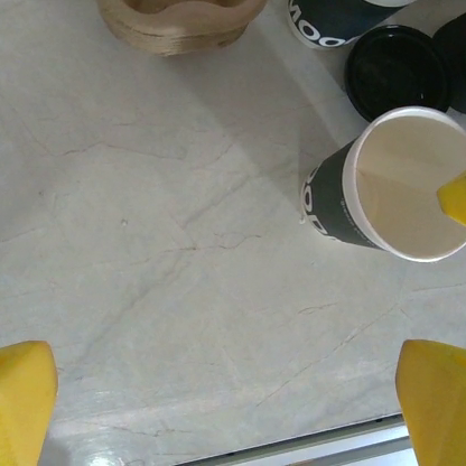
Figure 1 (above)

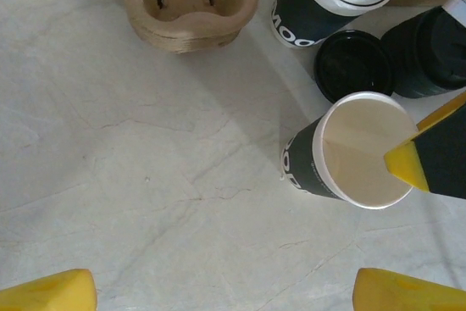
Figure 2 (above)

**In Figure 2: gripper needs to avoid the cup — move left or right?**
left

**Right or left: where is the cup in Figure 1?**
right

